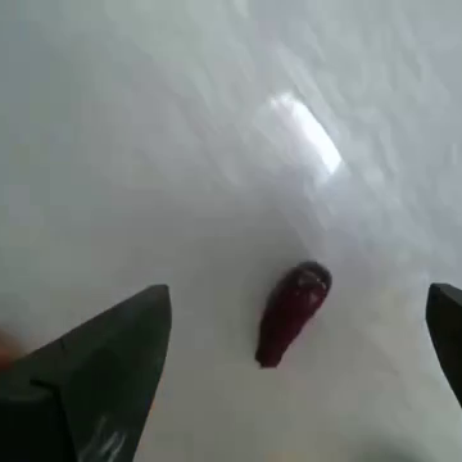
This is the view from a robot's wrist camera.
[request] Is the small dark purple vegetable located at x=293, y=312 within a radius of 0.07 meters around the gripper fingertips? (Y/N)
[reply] N.
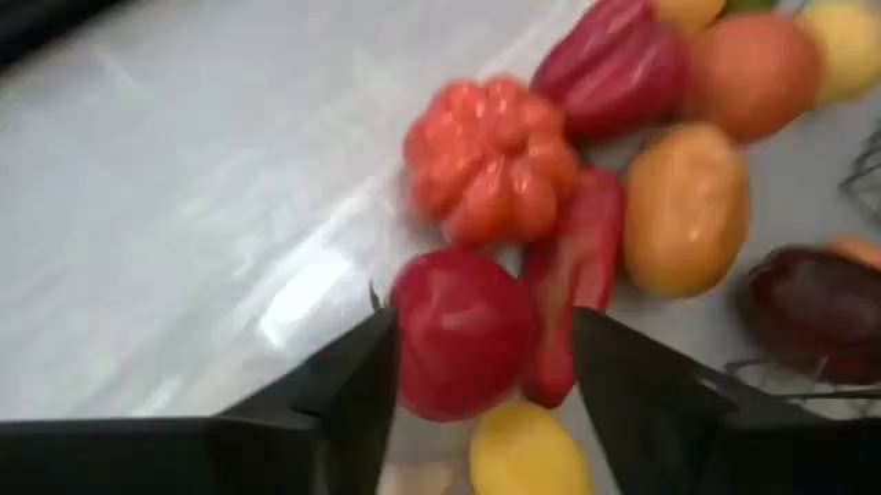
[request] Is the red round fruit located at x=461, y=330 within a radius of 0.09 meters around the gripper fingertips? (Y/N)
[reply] Y.
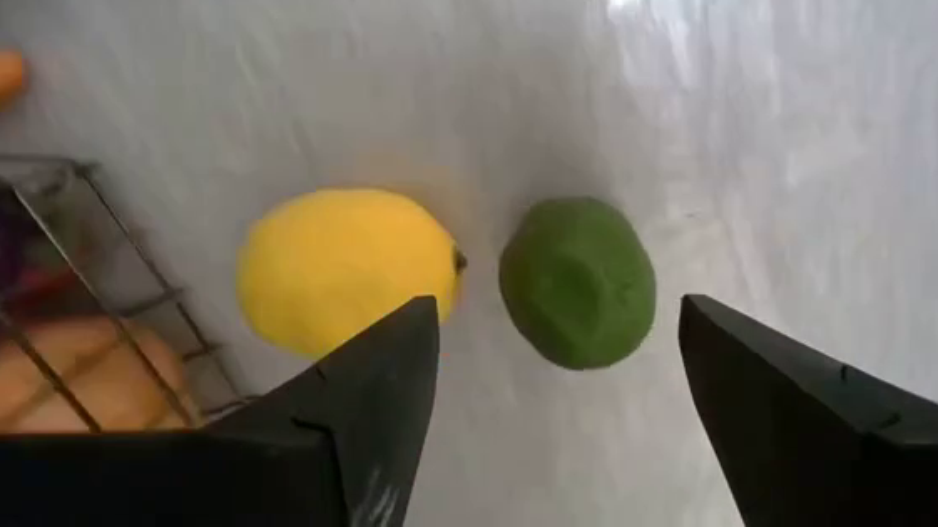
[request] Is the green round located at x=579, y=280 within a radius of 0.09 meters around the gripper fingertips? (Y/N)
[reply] Y.
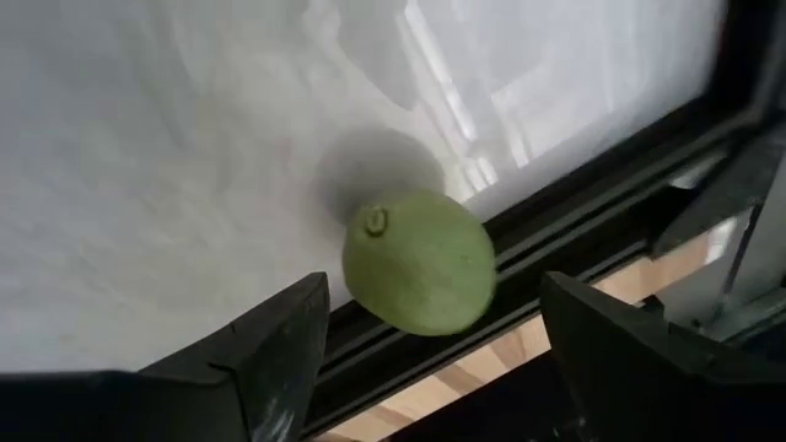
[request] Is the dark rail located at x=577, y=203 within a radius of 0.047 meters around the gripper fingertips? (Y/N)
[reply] N.
